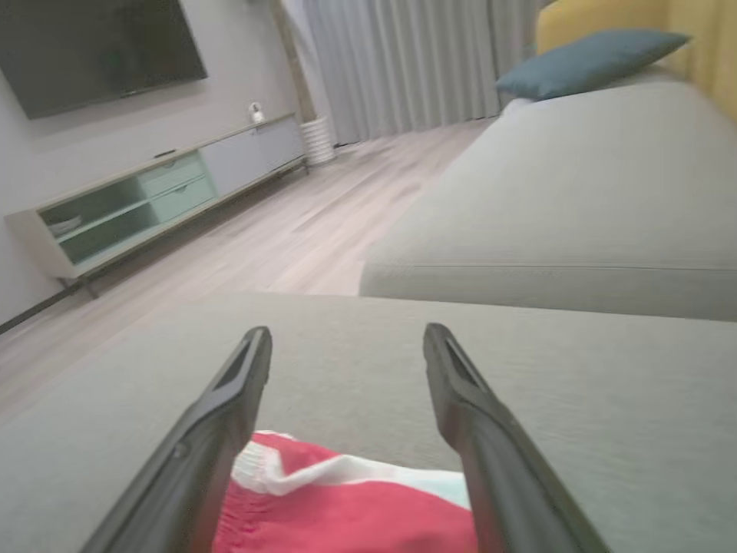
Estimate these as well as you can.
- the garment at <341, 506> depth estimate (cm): 16
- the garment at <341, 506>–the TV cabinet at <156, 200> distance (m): 2.37
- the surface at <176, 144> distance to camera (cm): 258
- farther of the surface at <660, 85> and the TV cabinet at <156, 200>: TV cabinet at <156, 200>
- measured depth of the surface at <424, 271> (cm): 55
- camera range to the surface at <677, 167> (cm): 56
